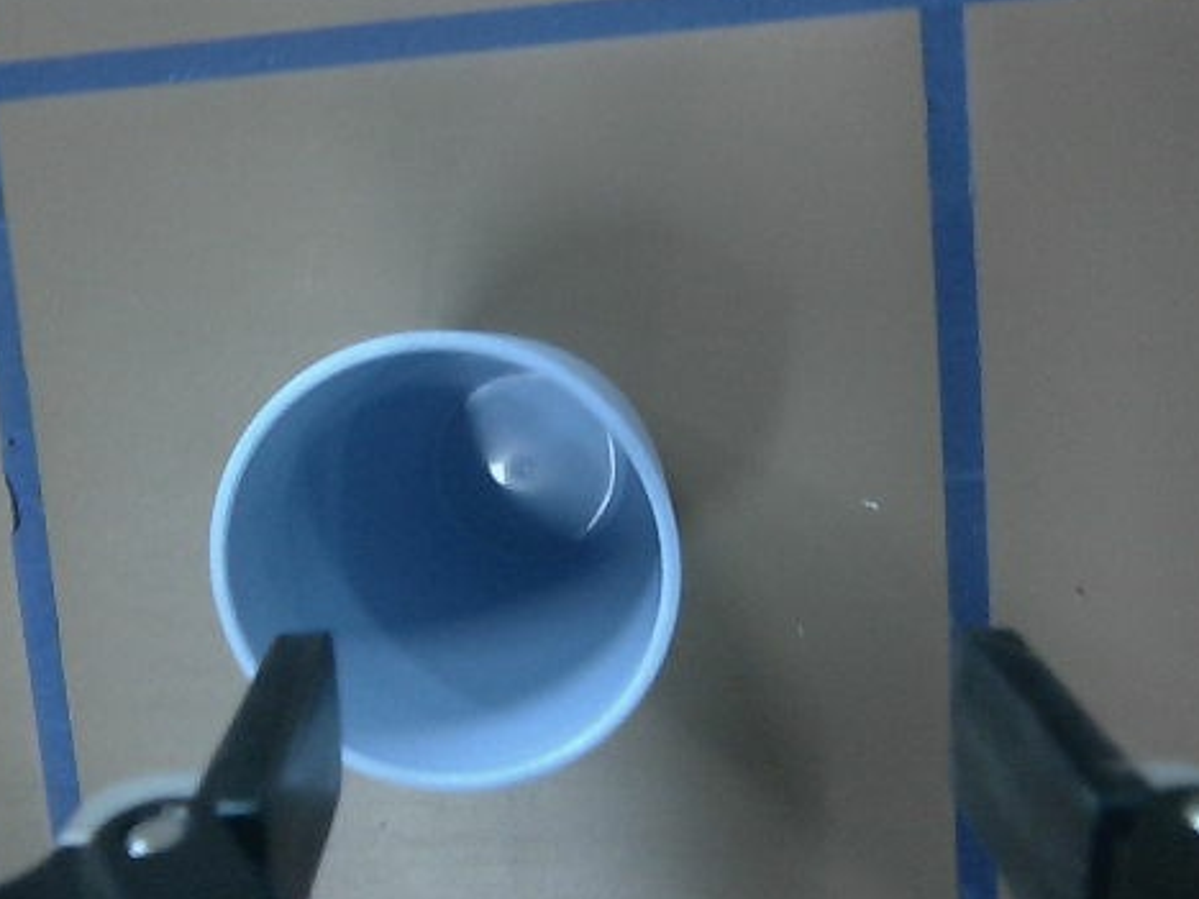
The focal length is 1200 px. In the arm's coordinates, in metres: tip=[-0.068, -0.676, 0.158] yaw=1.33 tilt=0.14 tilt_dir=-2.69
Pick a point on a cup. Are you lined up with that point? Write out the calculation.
Cup: at (444, 500)
Where the gripper would land: (671, 490)
Gap right in the picture ≈ -0.056 m
Gap up in the picture ≈ -0.002 m
Picture right, in the arm's axes = (cos(yaw), sin(yaw)) = (cos(1.33), sin(1.33)) = (0.238, 0.971)
Picture up, in the arm's axes = (-sin(yaw), cos(yaw)) = (-0.971, 0.238)
Move = gap right × picture right + gap up × picture up = -0.056 × (0.238, 0.971) + (-0.002) × (-0.971, 0.238) = (-0.011, -0.055) m
Target = tip + move = (-0.068, -0.676) + (-0.011, -0.055) = (-0.079, -0.731) m
Length of the move = √((-0.011)² + (-0.055)²) = 0.056 m
Lined up (within 0.02 m)? 0.056 ≥ 0.02, so no
